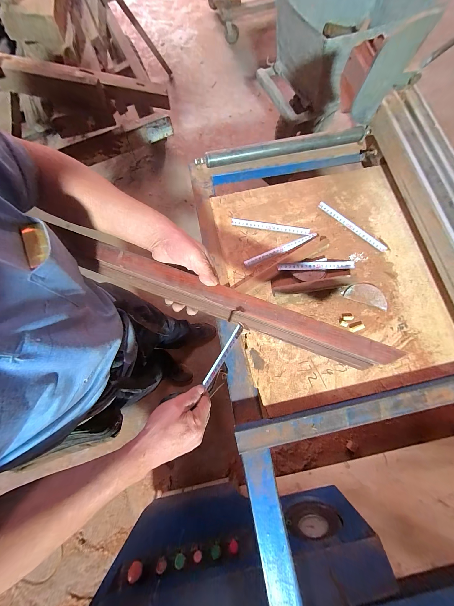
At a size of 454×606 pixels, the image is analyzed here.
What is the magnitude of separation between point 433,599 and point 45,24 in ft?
5.125

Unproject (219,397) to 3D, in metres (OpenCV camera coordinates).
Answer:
(-0.043, 0.543, 1.228)

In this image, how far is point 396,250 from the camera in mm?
528

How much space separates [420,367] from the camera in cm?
46.0

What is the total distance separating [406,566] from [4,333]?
36.91 inches

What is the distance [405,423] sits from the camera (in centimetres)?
111.0

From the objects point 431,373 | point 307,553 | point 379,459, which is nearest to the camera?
point 431,373

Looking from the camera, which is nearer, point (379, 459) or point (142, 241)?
point (142, 241)

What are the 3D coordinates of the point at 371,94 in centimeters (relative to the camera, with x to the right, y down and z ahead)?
(36.4, -52.5, 53.8)

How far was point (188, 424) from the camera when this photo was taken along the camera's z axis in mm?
305

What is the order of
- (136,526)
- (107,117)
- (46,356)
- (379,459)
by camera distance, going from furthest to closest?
(379,459) > (136,526) > (107,117) > (46,356)

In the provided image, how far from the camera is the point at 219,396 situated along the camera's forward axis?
48.54 inches

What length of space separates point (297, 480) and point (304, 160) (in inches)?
48.54

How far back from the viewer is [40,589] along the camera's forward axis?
100.0 centimetres

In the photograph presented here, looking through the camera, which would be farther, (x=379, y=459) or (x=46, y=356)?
(x=379, y=459)

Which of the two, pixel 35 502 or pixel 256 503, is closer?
pixel 35 502

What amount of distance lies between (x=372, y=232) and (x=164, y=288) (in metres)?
0.529

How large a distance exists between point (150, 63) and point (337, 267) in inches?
92.85

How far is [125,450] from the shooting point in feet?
0.928

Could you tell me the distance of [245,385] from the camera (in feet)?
1.523

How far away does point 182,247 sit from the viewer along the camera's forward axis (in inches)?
12.51

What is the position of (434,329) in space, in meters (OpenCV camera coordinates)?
(0.466, 0.059, 0.480)

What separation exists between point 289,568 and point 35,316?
583 mm
